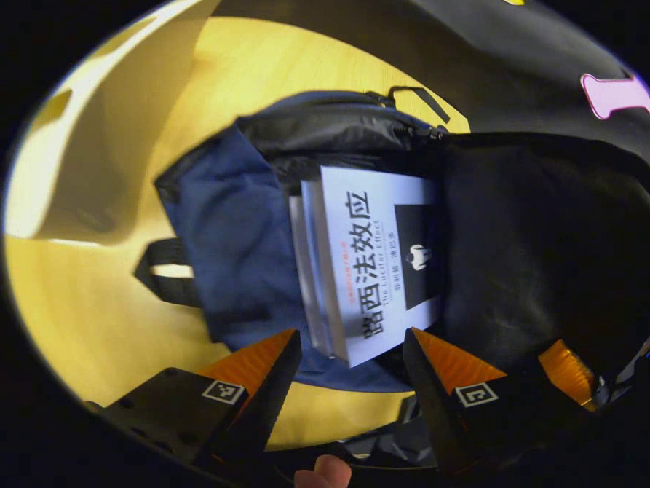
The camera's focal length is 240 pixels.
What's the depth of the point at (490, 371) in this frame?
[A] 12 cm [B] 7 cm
[B]
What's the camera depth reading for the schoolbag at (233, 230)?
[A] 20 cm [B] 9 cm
[A]
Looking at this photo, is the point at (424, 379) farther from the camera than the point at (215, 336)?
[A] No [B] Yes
[A]
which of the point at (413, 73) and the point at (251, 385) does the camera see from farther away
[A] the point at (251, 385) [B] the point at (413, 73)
[B]
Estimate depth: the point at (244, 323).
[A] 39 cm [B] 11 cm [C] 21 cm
[C]
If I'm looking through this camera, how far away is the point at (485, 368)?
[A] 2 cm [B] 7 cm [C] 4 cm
[B]
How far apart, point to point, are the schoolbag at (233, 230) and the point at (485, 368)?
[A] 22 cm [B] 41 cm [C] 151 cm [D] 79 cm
[A]
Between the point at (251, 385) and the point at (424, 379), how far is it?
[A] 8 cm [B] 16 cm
[A]
